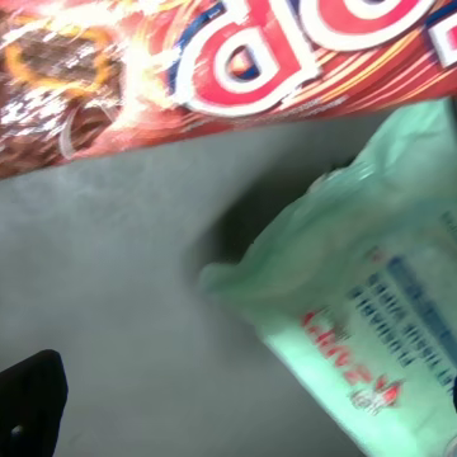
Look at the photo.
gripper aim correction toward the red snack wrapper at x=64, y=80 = 46 millimeters to the left, 61 millimeters up.
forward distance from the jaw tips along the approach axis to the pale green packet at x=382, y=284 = 23 millimeters.
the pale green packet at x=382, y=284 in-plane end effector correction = 35 millimeters to the right, 10 millimeters up.
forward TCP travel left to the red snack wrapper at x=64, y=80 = 34 millimeters.
